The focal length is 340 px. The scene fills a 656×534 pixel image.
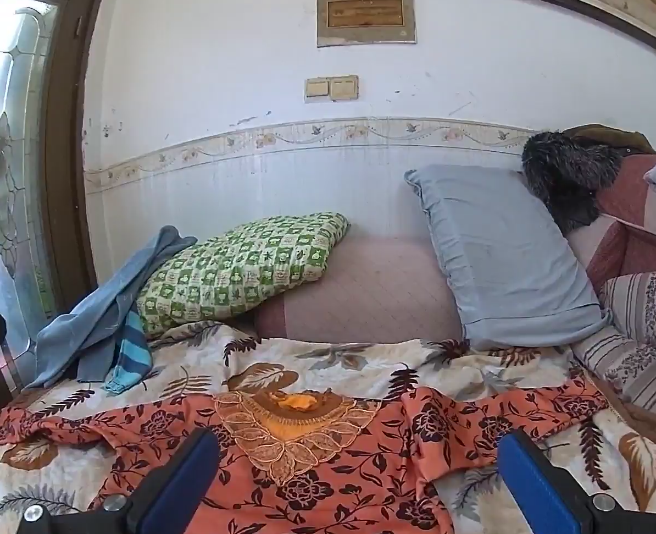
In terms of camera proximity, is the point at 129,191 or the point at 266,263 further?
the point at 129,191

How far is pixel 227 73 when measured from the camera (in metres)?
1.051

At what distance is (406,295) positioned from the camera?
798 millimetres

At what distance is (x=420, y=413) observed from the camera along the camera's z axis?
1.427 feet

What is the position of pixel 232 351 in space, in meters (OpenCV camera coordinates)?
(-0.213, 0.180, 0.710)

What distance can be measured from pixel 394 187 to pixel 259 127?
0.497m

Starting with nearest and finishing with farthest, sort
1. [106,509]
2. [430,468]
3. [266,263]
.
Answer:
1. [106,509]
2. [430,468]
3. [266,263]

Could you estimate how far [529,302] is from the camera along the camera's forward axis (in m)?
0.629

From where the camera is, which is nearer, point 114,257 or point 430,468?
point 430,468

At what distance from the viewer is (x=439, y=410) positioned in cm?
44.9

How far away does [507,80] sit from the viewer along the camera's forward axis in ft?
2.937

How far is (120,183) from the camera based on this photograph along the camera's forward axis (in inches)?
47.48

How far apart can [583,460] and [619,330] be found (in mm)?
438

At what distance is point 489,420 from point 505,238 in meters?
0.454

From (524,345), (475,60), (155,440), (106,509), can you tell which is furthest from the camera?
(475,60)

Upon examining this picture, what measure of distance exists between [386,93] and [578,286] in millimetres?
800

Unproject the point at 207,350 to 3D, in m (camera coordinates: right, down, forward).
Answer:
(-0.284, 0.185, 0.738)

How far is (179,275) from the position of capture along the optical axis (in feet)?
2.646

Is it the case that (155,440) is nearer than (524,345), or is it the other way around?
(155,440)

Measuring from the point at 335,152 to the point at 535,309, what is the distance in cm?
75.4

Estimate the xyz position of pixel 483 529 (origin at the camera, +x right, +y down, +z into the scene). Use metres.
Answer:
(0.164, 0.273, 0.250)

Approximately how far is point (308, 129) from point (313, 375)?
784 millimetres

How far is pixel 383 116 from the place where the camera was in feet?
3.293
